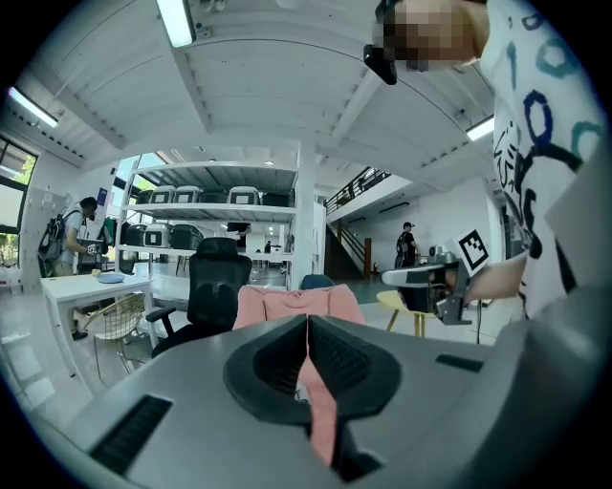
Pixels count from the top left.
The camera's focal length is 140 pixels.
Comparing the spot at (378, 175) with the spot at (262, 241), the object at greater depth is the spot at (262, 241).
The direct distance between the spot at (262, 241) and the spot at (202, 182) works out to 21.5 feet.
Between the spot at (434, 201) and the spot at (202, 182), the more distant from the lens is the spot at (434, 201).
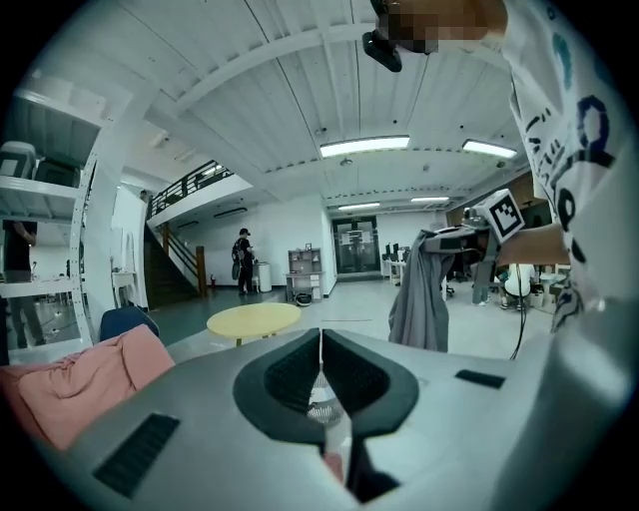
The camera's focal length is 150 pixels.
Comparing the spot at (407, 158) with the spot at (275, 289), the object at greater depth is the spot at (275, 289).
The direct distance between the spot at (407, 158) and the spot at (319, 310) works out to 11.6 feet.
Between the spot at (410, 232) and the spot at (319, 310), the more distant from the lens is the spot at (410, 232).
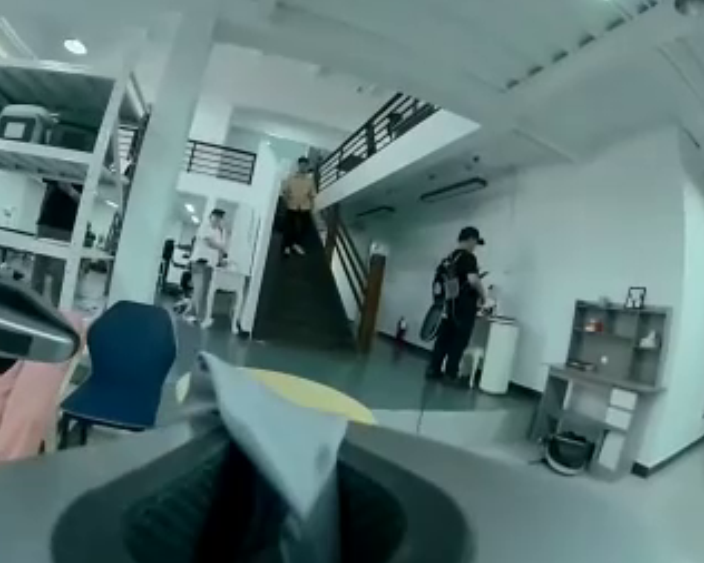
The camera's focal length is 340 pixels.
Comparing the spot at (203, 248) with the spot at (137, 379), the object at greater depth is the spot at (203, 248).
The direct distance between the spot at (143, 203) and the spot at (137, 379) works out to 3.1 feet.
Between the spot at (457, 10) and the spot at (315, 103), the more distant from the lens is the spot at (315, 103).
